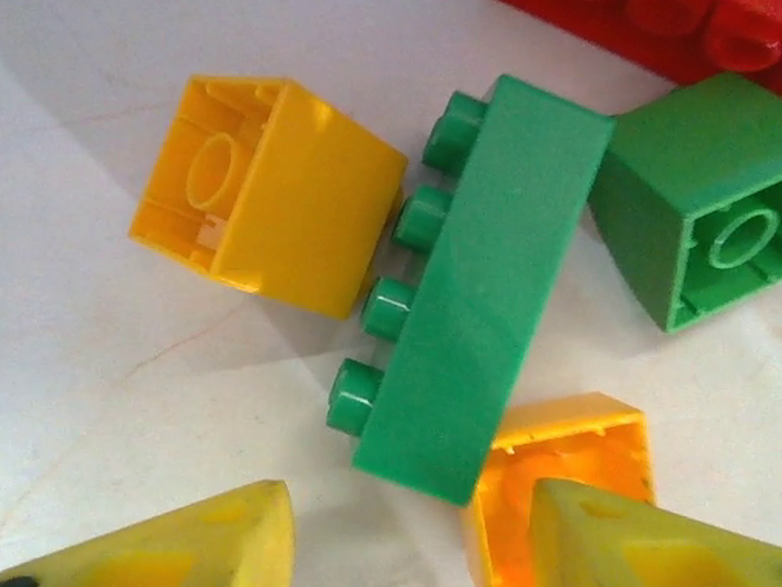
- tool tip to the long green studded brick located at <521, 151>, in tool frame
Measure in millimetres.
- Right by 16mm; up by 51mm; forward by 21mm
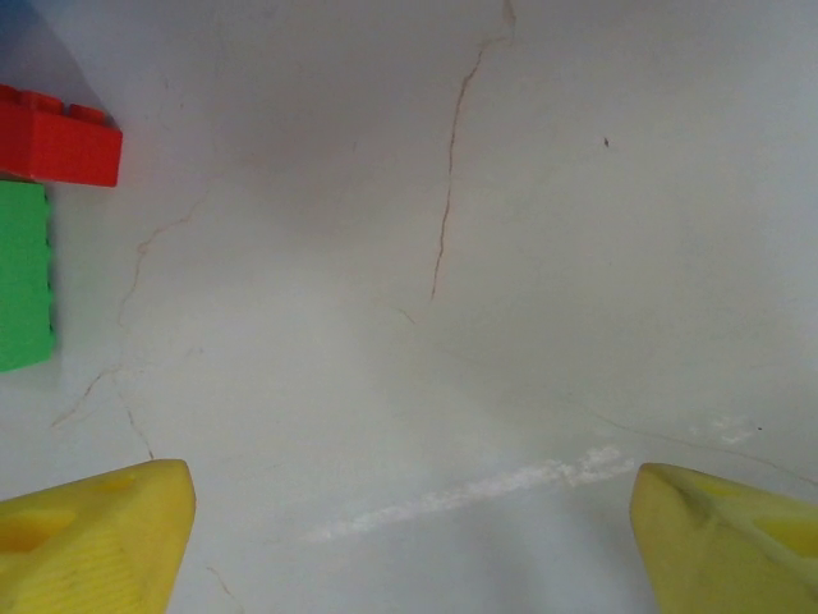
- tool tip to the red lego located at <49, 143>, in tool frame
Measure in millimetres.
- Left by 108mm; up by 49mm; forward by 83mm
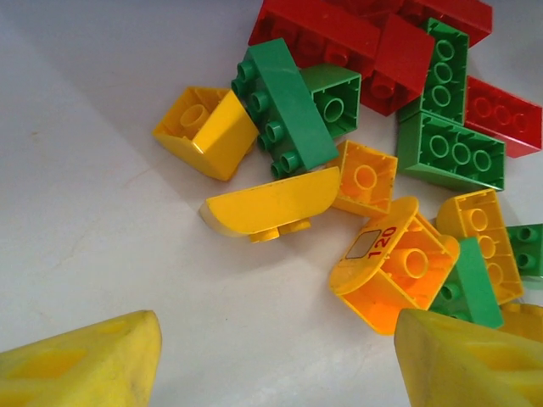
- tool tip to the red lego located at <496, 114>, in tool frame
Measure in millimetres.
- Right by 141mm; up by 32mm; forward by 146mm
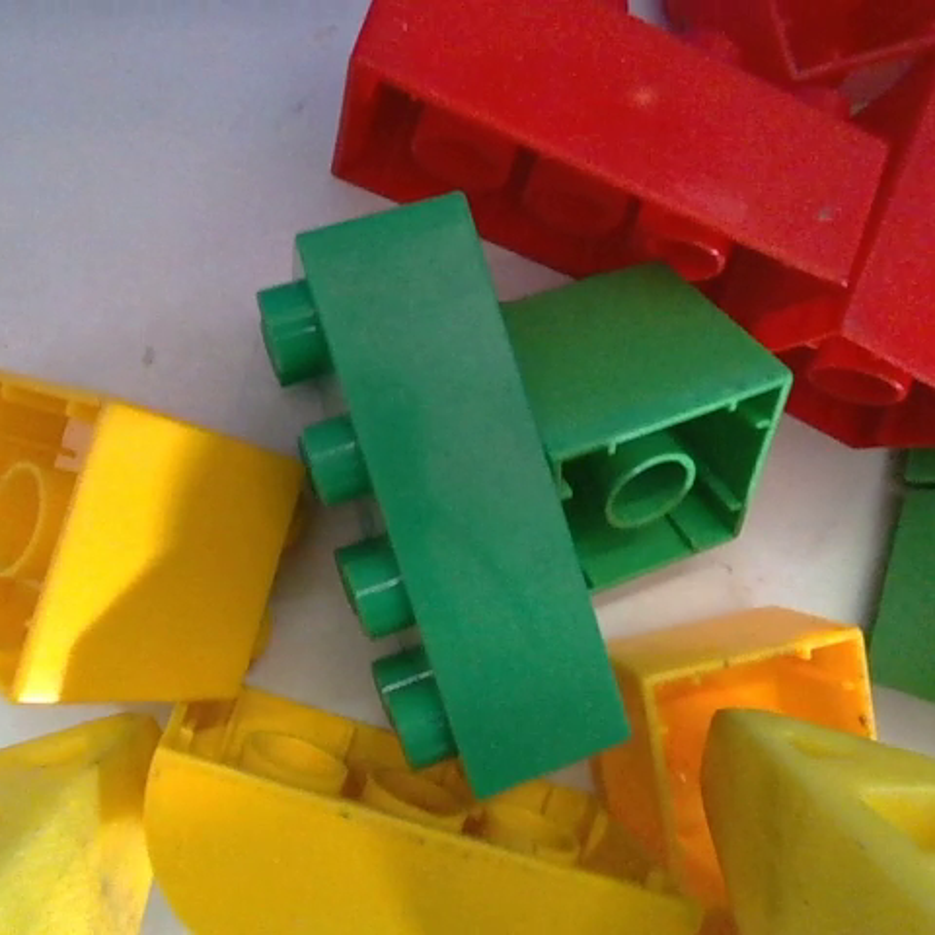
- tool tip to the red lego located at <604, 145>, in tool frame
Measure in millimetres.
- Right by 19mm; up by 67mm; forward by 23mm
